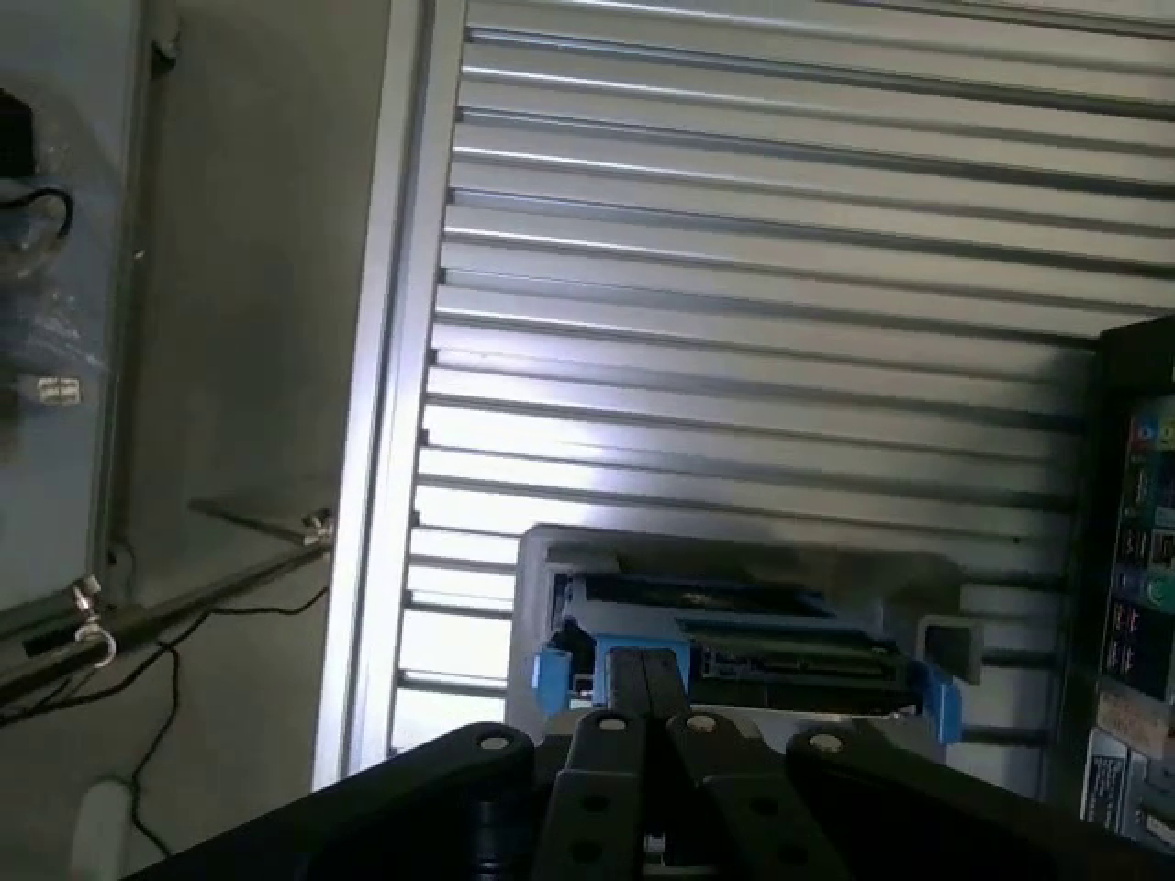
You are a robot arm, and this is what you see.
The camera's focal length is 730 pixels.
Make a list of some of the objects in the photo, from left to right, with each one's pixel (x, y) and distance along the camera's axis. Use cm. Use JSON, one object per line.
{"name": "clear plastic bag", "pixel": [46, 329], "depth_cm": 101.5}
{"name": "metal connector", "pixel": [87, 590], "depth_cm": 43.3}
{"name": "metal connector", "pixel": [320, 524], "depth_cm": 83.6}
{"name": "black plastic part", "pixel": [571, 637], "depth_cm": 20.8}
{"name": "black plastic part", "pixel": [593, 826], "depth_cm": 7.9}
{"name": "black plastic part", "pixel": [676, 593], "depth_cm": 29.2}
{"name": "black plastic part", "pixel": [801, 696], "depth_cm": 19.9}
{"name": "black box", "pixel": [1120, 652], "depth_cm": 32.5}

